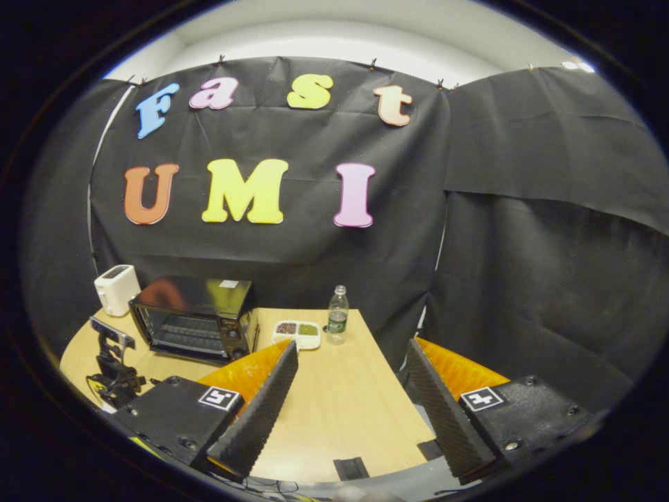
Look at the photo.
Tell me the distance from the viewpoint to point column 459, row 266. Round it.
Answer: 33 inches.
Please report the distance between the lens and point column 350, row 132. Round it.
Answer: I'd say 33 inches.
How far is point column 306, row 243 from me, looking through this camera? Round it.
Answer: The depth is 36 inches.
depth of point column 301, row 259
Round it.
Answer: I'd say 37 inches.
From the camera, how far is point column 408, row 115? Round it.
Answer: 34 inches, roughly.
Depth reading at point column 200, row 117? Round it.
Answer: 28 inches from the camera.
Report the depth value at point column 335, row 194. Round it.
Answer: I'd estimate 35 inches.
